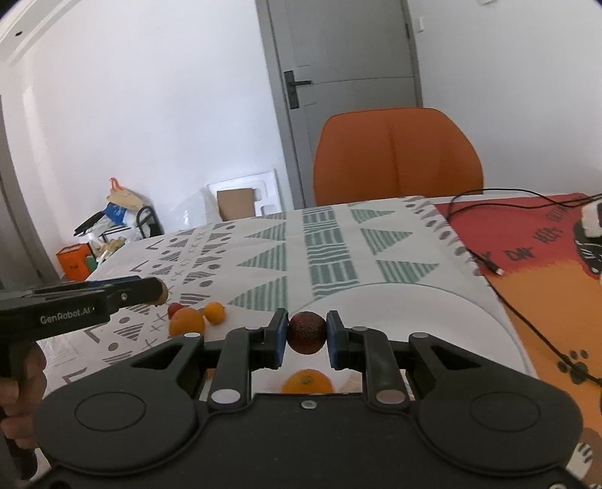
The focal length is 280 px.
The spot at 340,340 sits 9.7 centimetres from the camera.
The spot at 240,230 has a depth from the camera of 50.5 centimetres.
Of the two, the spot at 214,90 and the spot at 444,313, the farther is the spot at 214,90.
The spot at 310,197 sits 177.6 centimetres from the camera.
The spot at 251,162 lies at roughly 166.5 centimetres from the camera.
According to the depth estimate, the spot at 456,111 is 109.6 centimetres from the camera.
